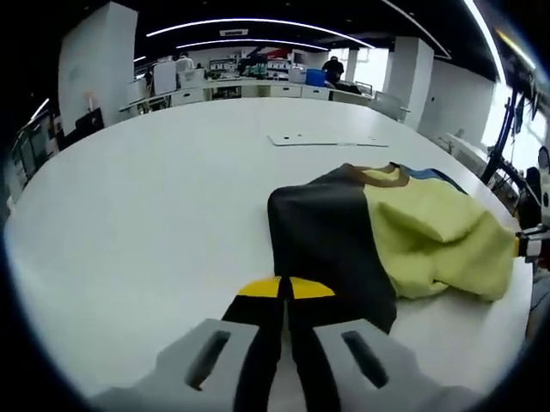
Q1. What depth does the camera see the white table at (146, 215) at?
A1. approximately 15.8 centimetres

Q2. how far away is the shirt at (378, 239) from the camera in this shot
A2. approximately 11.9 centimetres

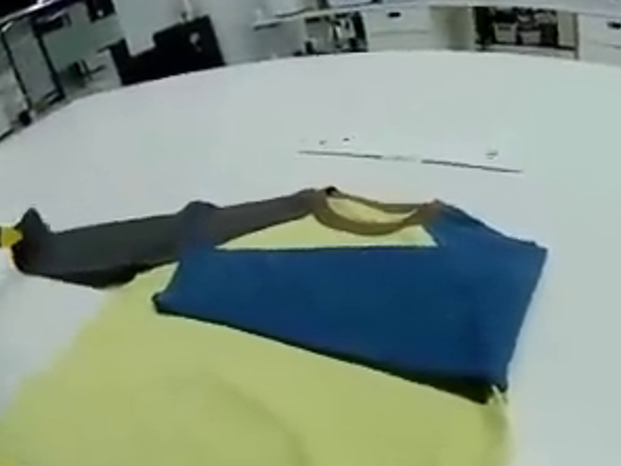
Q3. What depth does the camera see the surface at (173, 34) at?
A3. approximately 249.8 centimetres

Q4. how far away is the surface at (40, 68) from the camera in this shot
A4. approximately 465.0 centimetres

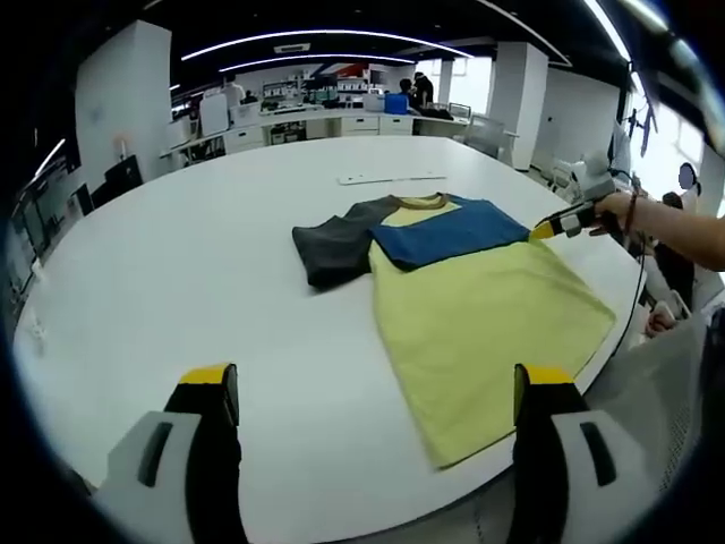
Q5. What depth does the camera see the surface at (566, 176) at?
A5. approximately 209.2 centimetres

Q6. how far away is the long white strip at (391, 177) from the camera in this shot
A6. approximately 57.8 centimetres

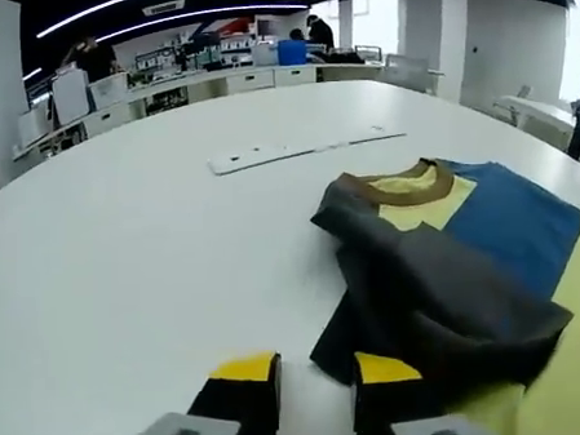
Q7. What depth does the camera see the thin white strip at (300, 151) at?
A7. approximately 34.0 centimetres

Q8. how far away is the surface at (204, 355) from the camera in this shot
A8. approximately 12.8 centimetres

